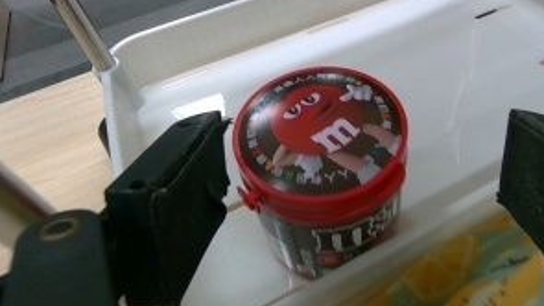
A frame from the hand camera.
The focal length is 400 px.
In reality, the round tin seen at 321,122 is six centimetres wide.
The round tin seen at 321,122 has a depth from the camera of fourteen centimetres.
